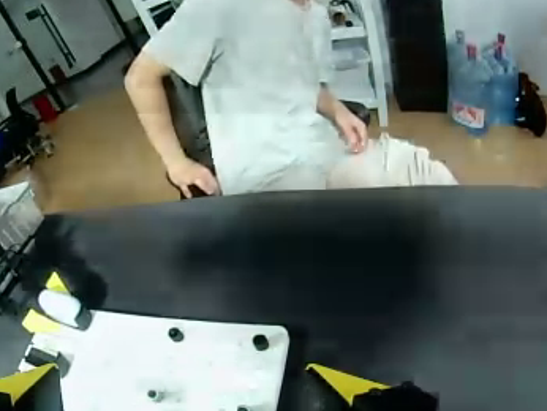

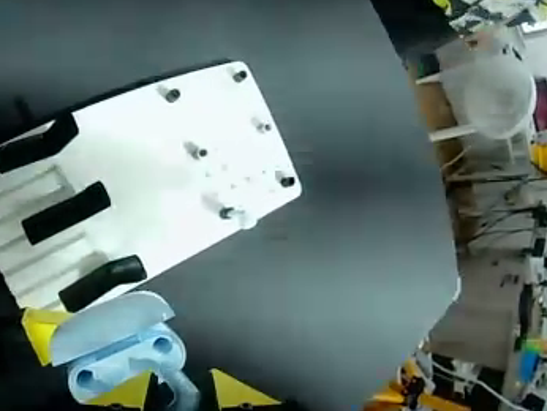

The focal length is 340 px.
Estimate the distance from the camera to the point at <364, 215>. 44.0 centimeters
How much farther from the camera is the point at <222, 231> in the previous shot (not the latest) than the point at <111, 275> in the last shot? 16.4 centimeters
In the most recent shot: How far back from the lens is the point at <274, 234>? 34.9 centimeters
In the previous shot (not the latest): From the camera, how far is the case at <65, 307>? 27.8 centimeters
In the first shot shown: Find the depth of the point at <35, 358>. 25.6 centimeters
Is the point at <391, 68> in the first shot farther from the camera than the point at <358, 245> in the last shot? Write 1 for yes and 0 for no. 1
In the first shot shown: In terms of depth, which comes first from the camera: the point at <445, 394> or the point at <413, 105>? The point at <445, 394>
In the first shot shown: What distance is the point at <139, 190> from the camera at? 191.5 centimeters
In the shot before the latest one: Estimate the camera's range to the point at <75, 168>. 243.3 centimeters
